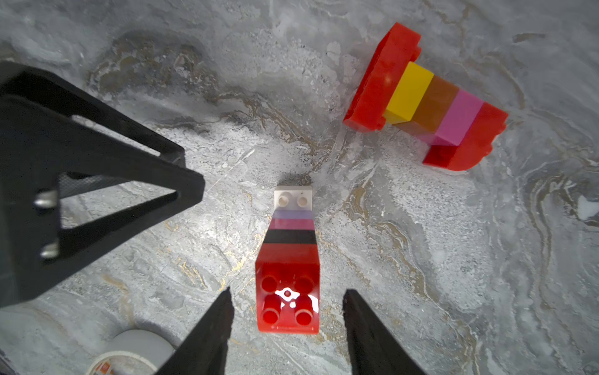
Input: how far is the tape roll from the camera along each axis (x right, y down, z forward)? give three numbers in centimetres.
Output: (-15.3, 15.1, 21.1)
